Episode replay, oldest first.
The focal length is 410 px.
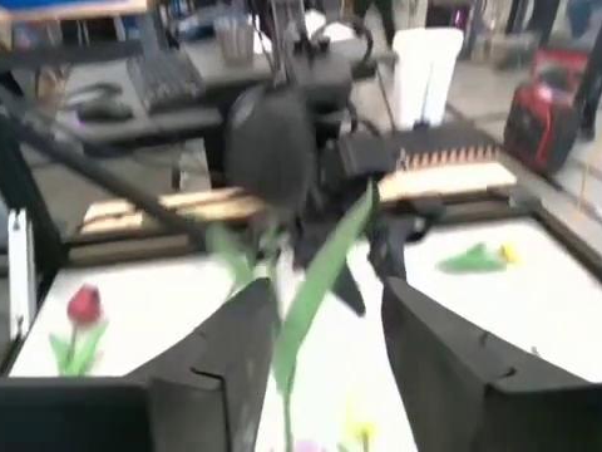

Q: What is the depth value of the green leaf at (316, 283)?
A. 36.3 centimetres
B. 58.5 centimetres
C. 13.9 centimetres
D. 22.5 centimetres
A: D
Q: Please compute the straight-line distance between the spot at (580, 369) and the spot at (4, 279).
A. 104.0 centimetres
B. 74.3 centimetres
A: B
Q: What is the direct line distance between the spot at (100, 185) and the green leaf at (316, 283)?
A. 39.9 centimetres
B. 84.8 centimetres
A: A
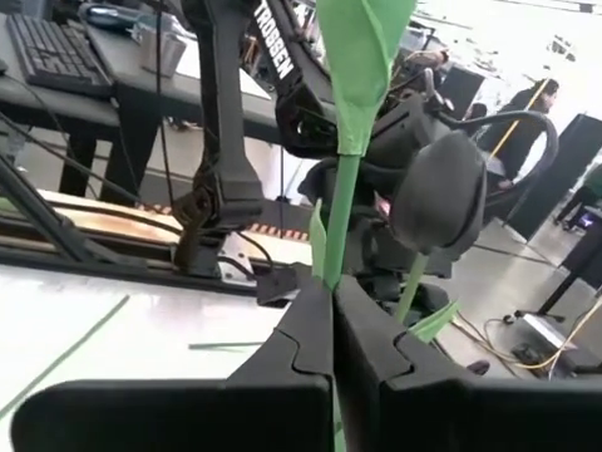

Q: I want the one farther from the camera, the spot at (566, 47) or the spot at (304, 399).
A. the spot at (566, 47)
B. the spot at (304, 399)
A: A
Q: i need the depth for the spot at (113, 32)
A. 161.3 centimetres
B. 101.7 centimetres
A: B
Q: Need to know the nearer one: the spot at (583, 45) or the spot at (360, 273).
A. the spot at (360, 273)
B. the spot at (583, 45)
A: A
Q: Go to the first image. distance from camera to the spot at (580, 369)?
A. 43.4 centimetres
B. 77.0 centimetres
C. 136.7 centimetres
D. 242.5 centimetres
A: A
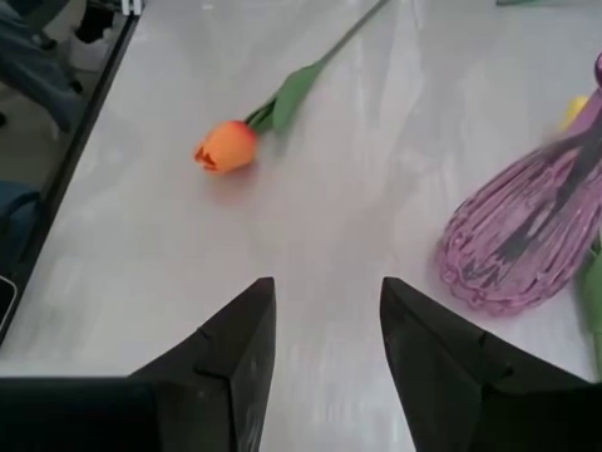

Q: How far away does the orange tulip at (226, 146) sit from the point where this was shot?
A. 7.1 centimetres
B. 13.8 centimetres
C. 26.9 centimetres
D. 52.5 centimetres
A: C
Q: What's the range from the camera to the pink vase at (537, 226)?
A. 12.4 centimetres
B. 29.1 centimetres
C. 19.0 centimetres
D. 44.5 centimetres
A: C
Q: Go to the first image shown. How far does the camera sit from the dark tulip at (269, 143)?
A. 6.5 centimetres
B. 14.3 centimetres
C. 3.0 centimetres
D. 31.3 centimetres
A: D
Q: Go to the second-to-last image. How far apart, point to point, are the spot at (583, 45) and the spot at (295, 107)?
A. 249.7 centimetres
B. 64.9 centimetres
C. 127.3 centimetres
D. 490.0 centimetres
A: D
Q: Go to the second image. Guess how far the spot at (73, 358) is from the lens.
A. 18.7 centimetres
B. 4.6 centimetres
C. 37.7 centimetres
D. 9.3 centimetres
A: C
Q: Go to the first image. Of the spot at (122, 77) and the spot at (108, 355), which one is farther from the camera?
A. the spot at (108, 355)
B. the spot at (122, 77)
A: B
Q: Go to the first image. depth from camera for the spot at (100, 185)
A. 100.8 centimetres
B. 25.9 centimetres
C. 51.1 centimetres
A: C
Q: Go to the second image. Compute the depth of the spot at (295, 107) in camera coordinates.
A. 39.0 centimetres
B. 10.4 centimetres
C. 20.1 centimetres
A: A
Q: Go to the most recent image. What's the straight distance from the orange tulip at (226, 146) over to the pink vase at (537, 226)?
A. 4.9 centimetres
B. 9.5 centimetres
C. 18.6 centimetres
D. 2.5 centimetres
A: C
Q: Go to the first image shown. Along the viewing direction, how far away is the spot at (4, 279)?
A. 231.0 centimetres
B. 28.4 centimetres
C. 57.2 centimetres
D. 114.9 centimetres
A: C
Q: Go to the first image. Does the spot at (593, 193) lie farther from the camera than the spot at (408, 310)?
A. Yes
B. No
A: A
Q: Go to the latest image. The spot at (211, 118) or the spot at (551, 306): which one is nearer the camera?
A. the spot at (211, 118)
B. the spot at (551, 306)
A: B
